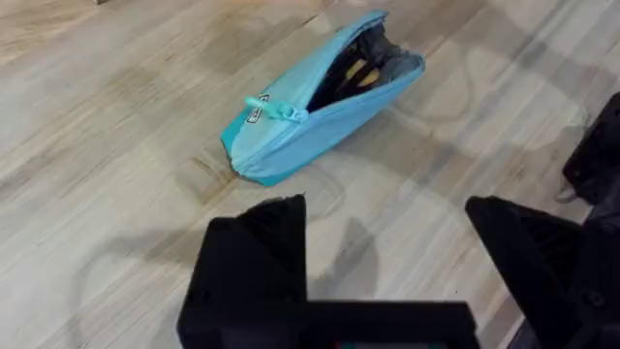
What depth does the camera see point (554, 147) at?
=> 19.8 in
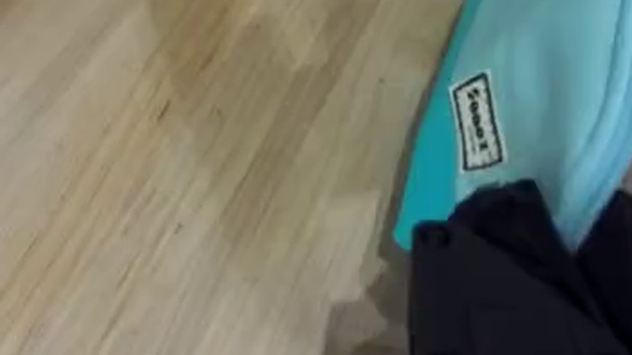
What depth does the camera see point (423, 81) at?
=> 11.3 in
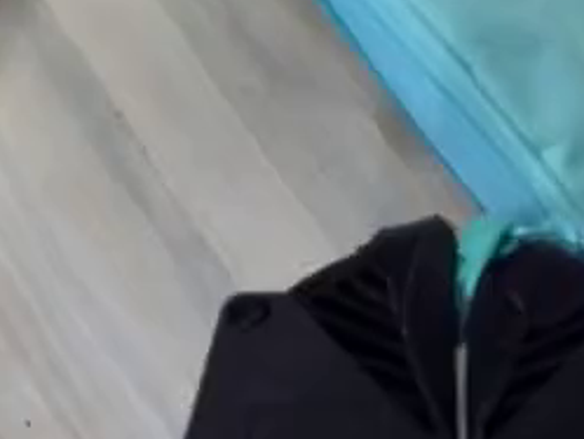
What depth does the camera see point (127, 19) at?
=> 15.4 in
